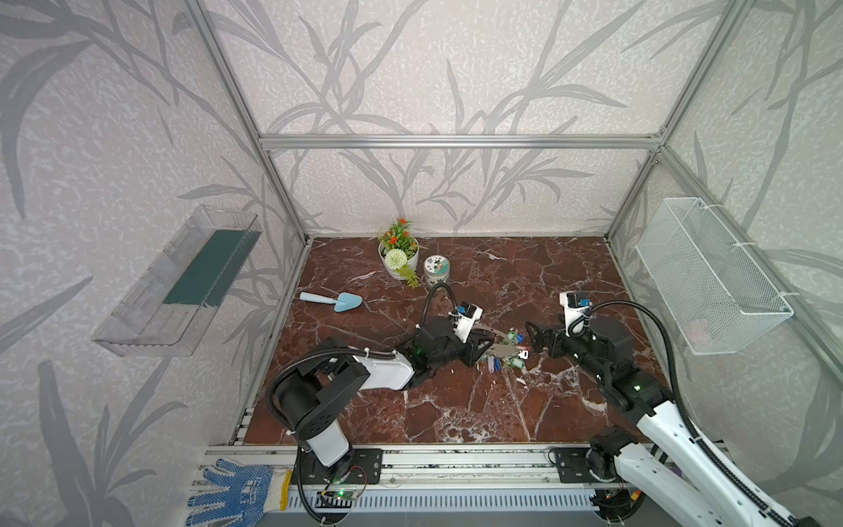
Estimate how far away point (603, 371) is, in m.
0.596
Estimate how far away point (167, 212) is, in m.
0.673
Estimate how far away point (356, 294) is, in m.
1.064
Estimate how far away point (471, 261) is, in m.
1.162
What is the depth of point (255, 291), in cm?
98.9
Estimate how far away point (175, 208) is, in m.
0.694
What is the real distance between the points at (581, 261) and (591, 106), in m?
0.512
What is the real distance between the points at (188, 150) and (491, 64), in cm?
75.7
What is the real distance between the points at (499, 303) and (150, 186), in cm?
91.0
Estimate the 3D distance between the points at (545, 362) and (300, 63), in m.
1.032
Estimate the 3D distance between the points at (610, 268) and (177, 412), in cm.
129.3
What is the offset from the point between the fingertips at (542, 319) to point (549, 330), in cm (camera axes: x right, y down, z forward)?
-1.4, 0.8, -9.6
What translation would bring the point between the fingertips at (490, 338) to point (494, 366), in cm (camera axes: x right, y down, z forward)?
1.6, 8.8, 4.5
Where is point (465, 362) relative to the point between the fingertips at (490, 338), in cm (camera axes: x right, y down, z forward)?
-7.0, 4.0, -6.8
